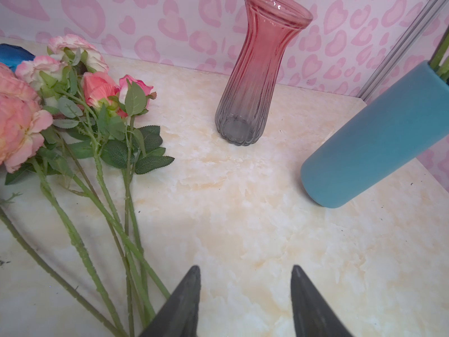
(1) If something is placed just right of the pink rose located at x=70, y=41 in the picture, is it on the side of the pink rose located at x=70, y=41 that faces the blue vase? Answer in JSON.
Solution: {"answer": "yes"}
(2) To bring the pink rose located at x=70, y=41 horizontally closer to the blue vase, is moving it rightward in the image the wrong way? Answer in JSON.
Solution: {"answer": "no"}
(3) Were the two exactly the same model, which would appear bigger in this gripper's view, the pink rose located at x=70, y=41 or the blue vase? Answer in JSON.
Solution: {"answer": "the blue vase"}
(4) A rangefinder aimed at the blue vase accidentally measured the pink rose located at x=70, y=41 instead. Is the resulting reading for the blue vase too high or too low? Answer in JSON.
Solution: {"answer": "too high"}
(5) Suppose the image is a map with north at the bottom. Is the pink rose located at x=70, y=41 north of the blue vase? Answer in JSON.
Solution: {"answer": "no"}
